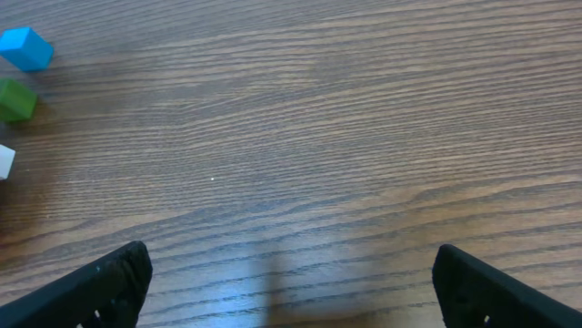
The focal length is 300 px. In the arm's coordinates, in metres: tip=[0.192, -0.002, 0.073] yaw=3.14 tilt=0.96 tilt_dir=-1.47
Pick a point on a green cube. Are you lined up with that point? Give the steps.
Green cube: at (15, 98)
Spot straight below the gripper: (310, 283)
Offset right in the image ≈ -0.248 m
Offset up in the image ≈ 0.141 m
Image right, in the arm's axes = (cos(yaw), sin(yaw)) = (cos(3.14), sin(3.14)) = (-1.000, 0.002)
Image up, in the arm's axes = (-sin(yaw), cos(yaw)) = (-0.002, -1.000)
Move = offset right × image right + offset up × image up = -0.248 × (-1.000, 0.002) + 0.141 × (-0.002, -1.000) = (0.248, -0.141) m
Target = tip + move = (0.192, -0.002) + (0.248, -0.141) = (0.440, -0.143) m
Length of the move = √(0.248² + (-0.141)²) = 0.285 m
Lined up (within 0.02 m)? 0.285 ≥ 0.02, so no
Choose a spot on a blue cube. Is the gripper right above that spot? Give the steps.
Blue cube: at (25, 47)
Spot straight below the gripper: (310, 283)
Offset right in the image ≈ -0.260 m
Offset up in the image ≈ 0.198 m
Image right, in the arm's axes = (cos(yaw), sin(yaw)) = (cos(3.14), sin(3.14)) = (-1.000, 0.002)
Image up, in the arm's axes = (-sin(yaw), cos(yaw)) = (-0.002, -1.000)
Move = offset right × image right + offset up × image up = -0.260 × (-1.000, 0.002) + 0.198 × (-0.002, -1.000) = (0.260, -0.199) m
Target = tip + move = (0.192, -0.002) + (0.260, -0.199) = (0.452, -0.201) m
Length of the move = √(0.260² + (-0.199)²) = 0.327 m
Lined up (within 0.02 m)? 0.327 ≥ 0.02, so no
